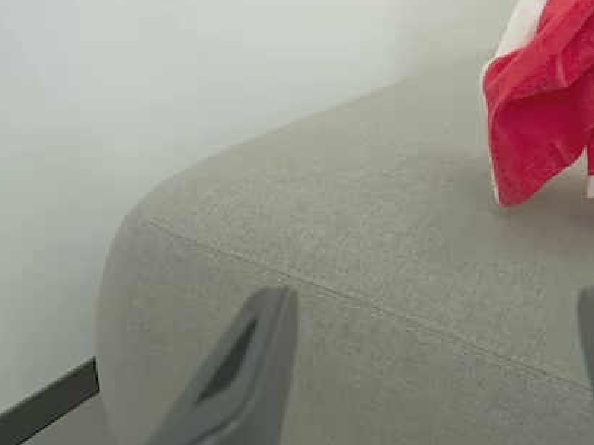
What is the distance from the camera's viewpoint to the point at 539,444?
1.164 ft

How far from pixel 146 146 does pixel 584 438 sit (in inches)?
23.81

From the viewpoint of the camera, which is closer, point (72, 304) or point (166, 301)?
point (166, 301)

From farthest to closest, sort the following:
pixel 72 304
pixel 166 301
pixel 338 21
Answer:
pixel 338 21
pixel 72 304
pixel 166 301

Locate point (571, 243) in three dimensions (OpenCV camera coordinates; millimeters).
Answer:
(172, 13, 423)

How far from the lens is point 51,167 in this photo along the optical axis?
29.15 inches

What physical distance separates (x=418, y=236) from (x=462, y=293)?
57mm

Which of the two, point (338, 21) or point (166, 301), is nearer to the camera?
point (166, 301)

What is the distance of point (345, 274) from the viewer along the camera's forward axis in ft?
1.446

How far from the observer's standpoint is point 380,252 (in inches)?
17.49

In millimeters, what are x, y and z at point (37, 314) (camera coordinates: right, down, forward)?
(-254, 94, 770)

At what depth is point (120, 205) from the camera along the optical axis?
817 mm

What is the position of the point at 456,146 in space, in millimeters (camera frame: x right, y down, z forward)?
(128, -62, 561)

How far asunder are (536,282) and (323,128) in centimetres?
28.1

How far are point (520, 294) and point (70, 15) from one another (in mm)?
515

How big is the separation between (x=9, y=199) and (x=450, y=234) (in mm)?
446

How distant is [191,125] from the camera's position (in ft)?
2.854

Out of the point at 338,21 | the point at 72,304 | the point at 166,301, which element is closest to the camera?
the point at 166,301

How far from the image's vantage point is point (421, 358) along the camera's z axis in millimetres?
396

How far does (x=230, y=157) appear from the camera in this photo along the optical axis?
595 mm

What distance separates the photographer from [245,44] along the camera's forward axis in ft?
2.960

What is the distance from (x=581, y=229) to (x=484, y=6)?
43.88 inches
